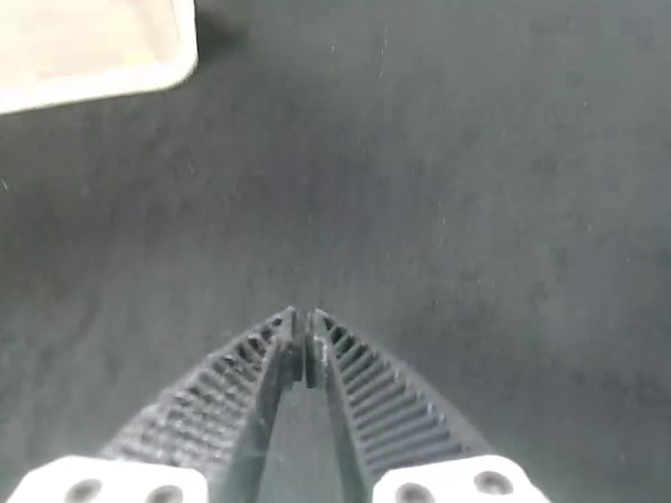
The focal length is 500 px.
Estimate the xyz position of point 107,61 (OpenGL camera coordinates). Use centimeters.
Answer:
(-10.2, 8.5, -22.2)

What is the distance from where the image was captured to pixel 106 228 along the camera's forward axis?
196 mm

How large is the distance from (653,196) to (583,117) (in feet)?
0.134

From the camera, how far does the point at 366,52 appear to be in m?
0.219

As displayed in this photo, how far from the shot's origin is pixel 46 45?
0.691ft

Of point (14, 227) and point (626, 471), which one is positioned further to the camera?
point (14, 227)

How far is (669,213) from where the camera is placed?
18.7 cm

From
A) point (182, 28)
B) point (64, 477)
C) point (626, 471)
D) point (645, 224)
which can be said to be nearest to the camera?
point (64, 477)

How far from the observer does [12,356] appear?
7.09 inches

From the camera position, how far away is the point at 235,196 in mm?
198

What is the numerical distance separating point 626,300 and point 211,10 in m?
0.213

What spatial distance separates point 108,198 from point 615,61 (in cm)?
21.7

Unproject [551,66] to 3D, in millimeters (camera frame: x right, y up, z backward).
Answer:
(91, 78, -212)

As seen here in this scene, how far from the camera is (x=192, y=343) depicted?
0.178 metres

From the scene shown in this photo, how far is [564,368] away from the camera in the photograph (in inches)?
6.67

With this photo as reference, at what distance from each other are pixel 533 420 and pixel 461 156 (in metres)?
0.100

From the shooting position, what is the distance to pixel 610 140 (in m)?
0.198

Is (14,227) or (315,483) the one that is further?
(14,227)

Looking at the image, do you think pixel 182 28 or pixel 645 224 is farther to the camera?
pixel 182 28

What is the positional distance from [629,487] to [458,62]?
16.9 centimetres

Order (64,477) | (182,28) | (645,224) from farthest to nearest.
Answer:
(182,28) > (645,224) > (64,477)

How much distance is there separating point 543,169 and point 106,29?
0.618 feet

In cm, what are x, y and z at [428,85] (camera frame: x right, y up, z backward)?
(4.0, 7.0, -21.2)
